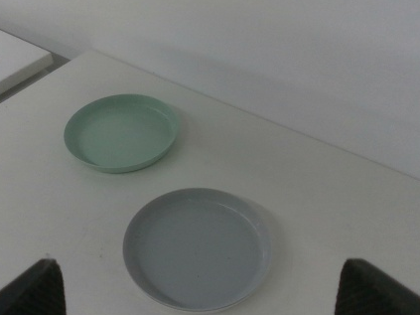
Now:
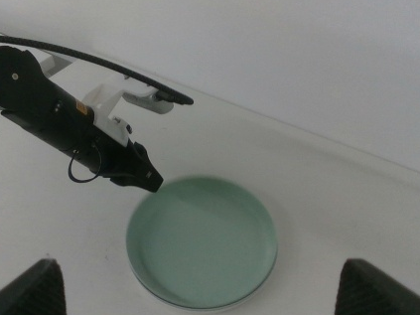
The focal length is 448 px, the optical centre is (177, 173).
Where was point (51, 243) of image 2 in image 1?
[46, 241]
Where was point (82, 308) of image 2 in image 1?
[76, 306]
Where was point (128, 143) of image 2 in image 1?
moved
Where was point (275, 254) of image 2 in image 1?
[270, 257]
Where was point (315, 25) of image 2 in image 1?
[315, 30]
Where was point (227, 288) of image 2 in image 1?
[222, 290]
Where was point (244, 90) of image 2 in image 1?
[243, 93]
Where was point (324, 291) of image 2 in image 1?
[318, 295]
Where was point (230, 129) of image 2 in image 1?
[228, 131]
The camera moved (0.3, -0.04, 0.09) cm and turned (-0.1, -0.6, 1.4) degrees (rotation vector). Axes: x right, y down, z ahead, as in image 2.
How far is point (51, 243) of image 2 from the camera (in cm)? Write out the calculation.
Match in image 1: (46, 241)
Lens distortion: small
With the camera's turn undone = (46, 241) rotated by (0.1, 0.6, -1.4) degrees = (53, 243)
Disparity in x = 53 - 51 = 2 px, too small to triangulate
Depth by eye ~ 59.7 cm
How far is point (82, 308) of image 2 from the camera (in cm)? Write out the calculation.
Match in image 1: (76, 306)
Lens distortion: small
With the camera's turn undone = (76, 306) rotated by (0.1, 0.6, -1.4) degrees = (84, 307)
Disparity in x = 84 - 82 = 2 px, too small to triangulate
Depth by eye ~ 53.0 cm
